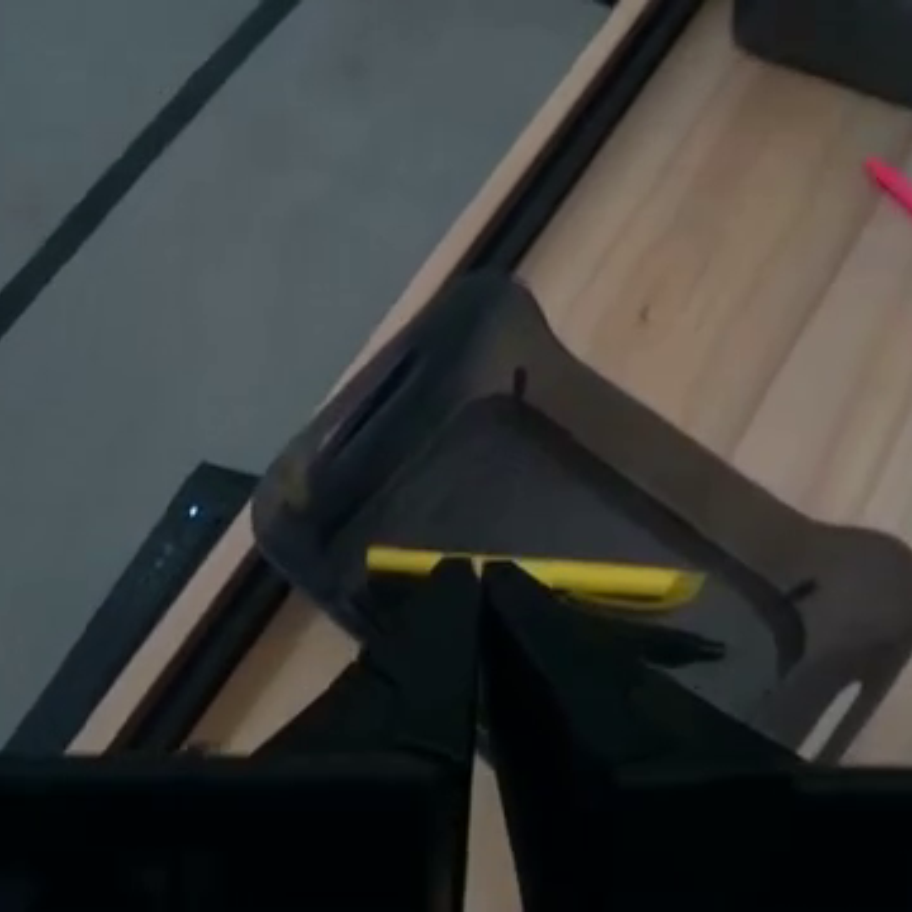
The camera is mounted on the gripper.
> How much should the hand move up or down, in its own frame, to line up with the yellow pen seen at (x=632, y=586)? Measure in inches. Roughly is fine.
down by 4
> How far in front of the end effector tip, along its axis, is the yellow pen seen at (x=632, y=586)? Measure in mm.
193
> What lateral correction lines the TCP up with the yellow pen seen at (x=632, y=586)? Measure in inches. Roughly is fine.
right by 3
